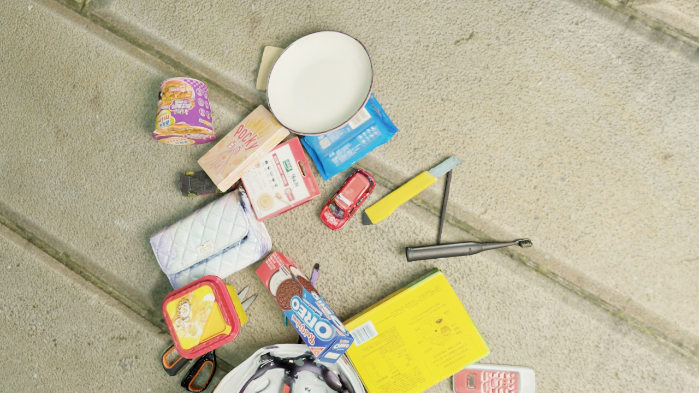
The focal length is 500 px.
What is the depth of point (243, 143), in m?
0.88
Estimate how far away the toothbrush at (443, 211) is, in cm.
86.8
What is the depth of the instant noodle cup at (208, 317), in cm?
86.4
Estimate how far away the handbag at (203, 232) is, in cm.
90.5
